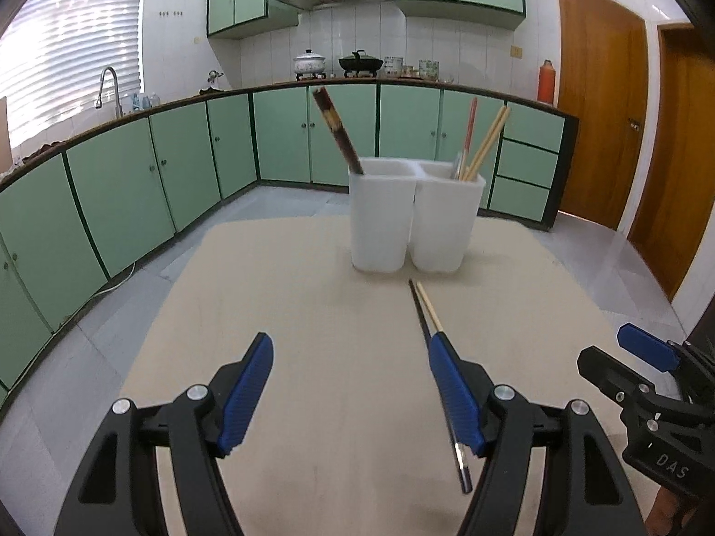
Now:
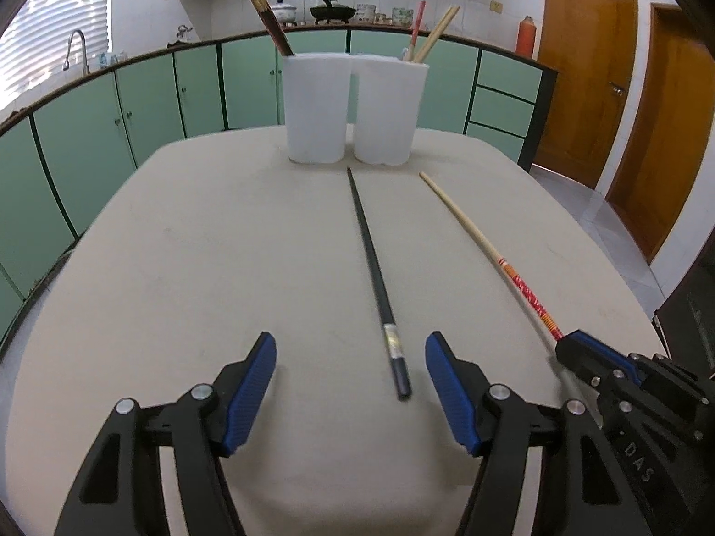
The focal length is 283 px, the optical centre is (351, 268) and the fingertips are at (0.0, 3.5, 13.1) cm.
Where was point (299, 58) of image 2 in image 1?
[369, 178]
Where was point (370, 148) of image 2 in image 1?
[428, 257]
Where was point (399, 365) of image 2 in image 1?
[466, 471]
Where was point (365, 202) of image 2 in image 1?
[430, 321]
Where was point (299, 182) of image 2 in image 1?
[364, 294]
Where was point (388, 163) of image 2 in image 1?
[443, 271]
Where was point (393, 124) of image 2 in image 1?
[450, 236]
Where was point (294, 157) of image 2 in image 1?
[358, 265]
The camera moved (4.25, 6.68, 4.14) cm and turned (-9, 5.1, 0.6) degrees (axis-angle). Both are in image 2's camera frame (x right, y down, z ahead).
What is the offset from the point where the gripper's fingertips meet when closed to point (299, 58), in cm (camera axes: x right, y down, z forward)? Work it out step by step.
In image 1: (369, 178)
Lens distortion: too large to triangulate
Depth ≈ 20.5 cm
Right of the camera ≈ -4.8 cm
Down from the camera ≈ -19.4 cm
Offset = (right, down, depth) - fingertips = (-4.8, -19.4, 20.5) - (0.0, 3.5, 13.1) = (-4.8, -22.9, 7.4) cm
Between the fingers? no
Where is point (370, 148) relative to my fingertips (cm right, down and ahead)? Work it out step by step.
In image 1: (428, 257)
Lens distortion: too large to triangulate
Depth ≈ 28.9 cm
Right of the camera ≈ 2.1 cm
Down from the camera ≈ -13.1 cm
Offset = (right, down, depth) - fingertips = (2.1, -13.1, 28.9) - (0.0, 3.5, 13.1) = (2.1, -16.6, 15.8) cm
Between the fingers? no
